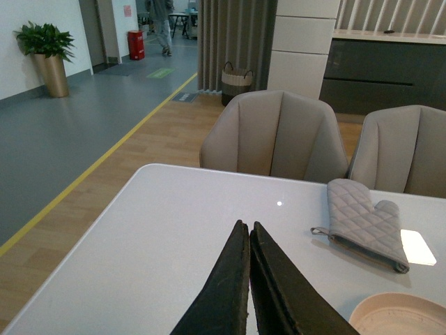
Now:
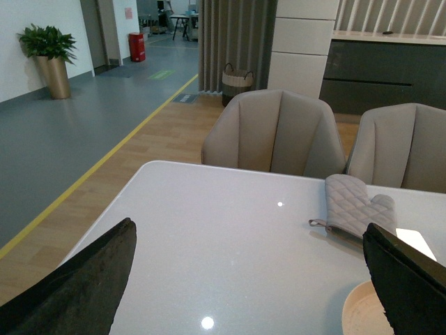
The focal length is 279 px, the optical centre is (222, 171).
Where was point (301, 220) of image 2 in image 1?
[302, 227]
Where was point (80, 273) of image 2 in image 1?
on the gripper
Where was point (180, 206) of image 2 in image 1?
[178, 212]
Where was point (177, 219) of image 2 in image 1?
[174, 226]
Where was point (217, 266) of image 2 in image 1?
hidden
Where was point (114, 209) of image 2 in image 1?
[109, 214]
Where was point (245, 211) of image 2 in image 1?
[245, 217]
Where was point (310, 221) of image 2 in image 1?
[312, 229]
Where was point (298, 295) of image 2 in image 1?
hidden
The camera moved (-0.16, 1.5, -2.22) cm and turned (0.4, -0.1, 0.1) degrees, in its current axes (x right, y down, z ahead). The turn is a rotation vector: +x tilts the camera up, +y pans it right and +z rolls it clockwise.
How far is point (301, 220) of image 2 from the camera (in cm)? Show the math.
Same point in image 1: (302, 227)
Lens distortion: small
With the camera's turn undone = (302, 227) rotated by (-0.4, 0.1, -0.1) degrees = (303, 229)
Shift in y = 229 - 220 = 9 px, too small to triangulate
Estimated depth ≈ 61.3 cm
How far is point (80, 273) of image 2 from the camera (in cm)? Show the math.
Same point in image 1: it moves with the camera, so can't triangulate
Estimated depth ≈ 7.0 cm
